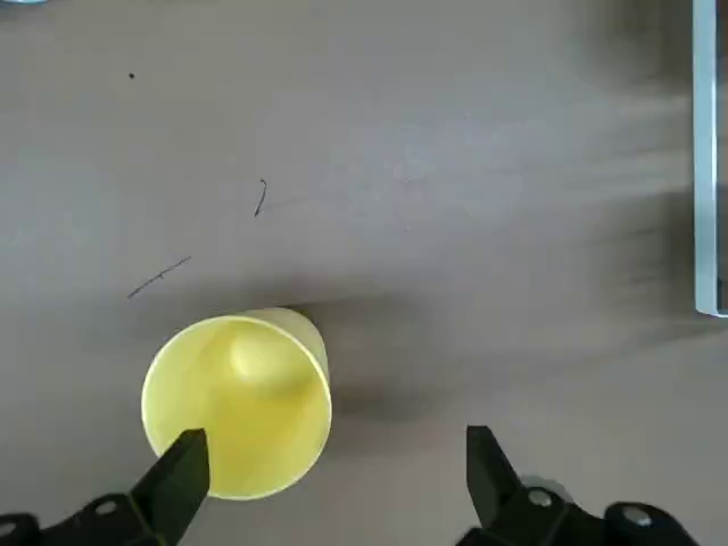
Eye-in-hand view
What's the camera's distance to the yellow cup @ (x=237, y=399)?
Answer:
23.9 cm
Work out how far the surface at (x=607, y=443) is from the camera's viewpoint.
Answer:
25.7 cm
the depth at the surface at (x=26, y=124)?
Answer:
24.5 cm
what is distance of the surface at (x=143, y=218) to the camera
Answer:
24.9 cm
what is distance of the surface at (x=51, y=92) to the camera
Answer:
24.3 cm
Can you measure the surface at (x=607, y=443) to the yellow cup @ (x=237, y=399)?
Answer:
21.5 cm
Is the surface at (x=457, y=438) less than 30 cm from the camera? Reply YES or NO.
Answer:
YES
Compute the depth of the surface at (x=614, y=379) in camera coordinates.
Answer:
25.3 cm
